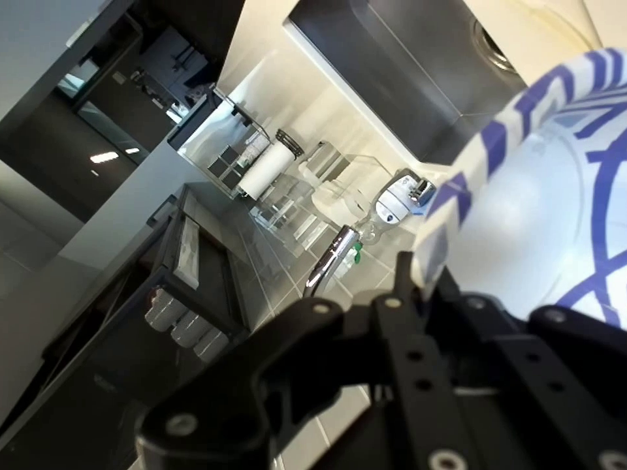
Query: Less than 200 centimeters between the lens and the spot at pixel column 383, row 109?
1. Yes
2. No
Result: 1
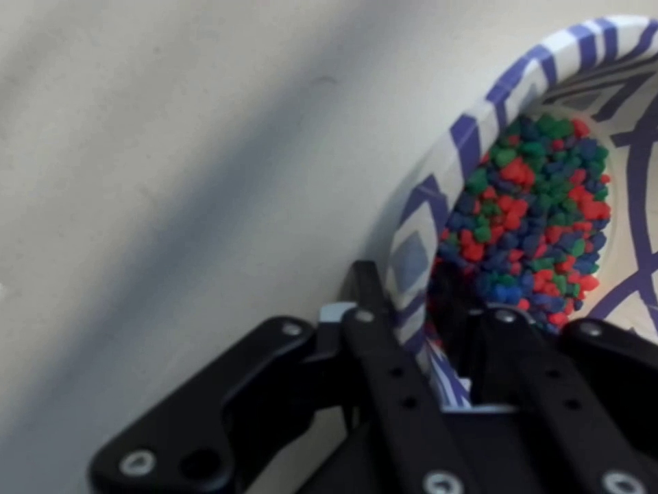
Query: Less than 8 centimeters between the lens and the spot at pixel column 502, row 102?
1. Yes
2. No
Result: 2
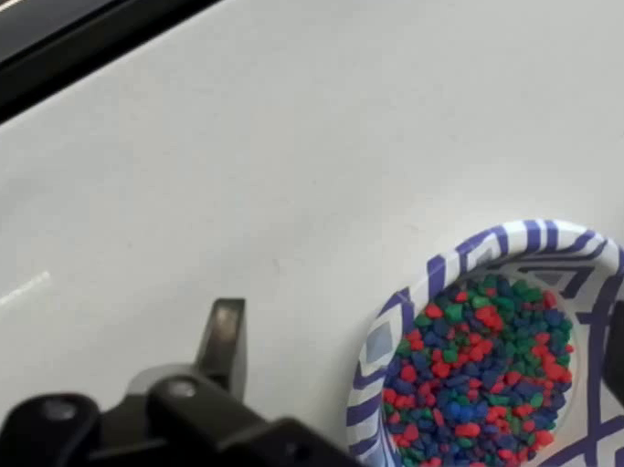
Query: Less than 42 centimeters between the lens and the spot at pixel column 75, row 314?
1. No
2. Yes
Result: 2
